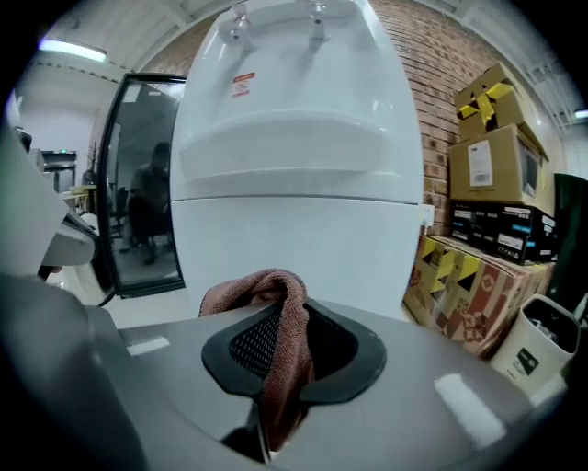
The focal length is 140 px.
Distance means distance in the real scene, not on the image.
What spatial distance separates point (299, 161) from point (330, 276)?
0.105 m

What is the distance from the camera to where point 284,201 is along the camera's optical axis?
4.65 inches

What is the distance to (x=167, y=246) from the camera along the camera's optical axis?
48.1 cm

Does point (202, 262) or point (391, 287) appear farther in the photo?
point (202, 262)

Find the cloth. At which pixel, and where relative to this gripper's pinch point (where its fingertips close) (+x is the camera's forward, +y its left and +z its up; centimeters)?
(279, 340), offset (-3.4, 0.3, -1.5)

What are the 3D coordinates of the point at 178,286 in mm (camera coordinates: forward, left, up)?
(507, 547, -261)

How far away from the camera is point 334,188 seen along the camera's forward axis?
0.357ft

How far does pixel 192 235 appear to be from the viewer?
14.6 cm

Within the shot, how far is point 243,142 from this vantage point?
11.2cm

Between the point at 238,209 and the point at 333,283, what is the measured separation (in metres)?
0.116

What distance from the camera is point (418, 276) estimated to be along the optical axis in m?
0.403

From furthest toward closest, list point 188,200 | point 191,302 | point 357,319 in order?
point 191,302 > point 188,200 > point 357,319

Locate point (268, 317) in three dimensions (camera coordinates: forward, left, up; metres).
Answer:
(0.077, 0.017, -0.054)

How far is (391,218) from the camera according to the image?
0.106 meters

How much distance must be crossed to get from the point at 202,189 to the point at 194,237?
0.059m

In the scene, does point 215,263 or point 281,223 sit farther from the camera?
point 215,263

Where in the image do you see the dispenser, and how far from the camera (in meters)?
[295, 184], 0.113 meters

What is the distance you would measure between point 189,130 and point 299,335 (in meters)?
0.247

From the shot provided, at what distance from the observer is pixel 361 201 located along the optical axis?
0.107 metres
